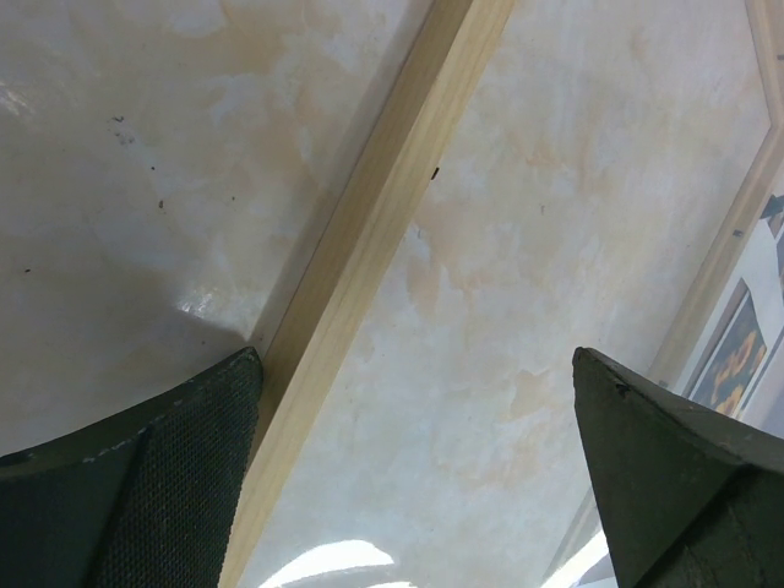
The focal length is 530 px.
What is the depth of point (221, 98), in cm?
12.2
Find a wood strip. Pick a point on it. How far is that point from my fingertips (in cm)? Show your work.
Where the fingertips would meet: pixel (418, 363), depth ~ 14.9 cm
Wood strip: pixel (461, 31), depth ~ 15.3 cm
Ahead = object depth - fingertip depth = 15.3 - 14.9 = 0.4 cm
Right of the fingertips ~ 1.3 cm
Down from the fingertips ~ -9.5 cm
Total distance = sqrt(ahead**2 + right**2 + down**2) = sqrt(0.4**2 + 1.3**2 + (-9.5)**2) = 9.6 cm
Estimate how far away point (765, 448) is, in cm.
7.9
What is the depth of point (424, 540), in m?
0.255
